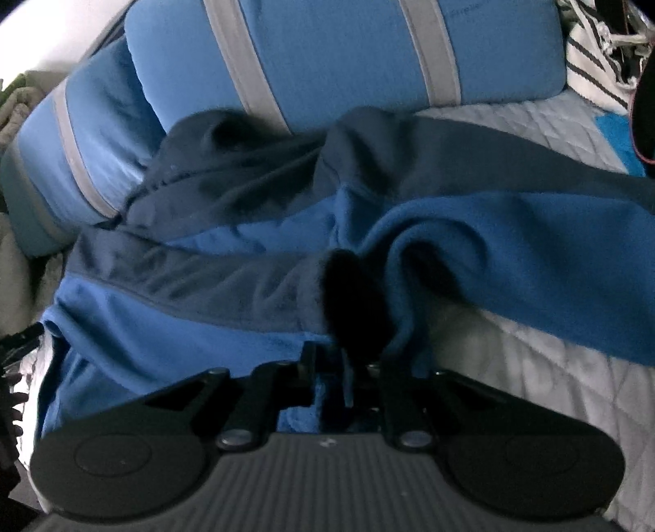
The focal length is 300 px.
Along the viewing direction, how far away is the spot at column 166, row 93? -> 32.6 cm.
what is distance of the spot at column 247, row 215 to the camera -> 28.7 cm.
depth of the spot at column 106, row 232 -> 37.0 cm.
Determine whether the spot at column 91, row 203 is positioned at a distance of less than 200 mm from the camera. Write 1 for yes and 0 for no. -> 0
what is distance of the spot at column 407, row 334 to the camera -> 14.5 cm.
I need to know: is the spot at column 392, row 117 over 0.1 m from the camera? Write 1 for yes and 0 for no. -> 1
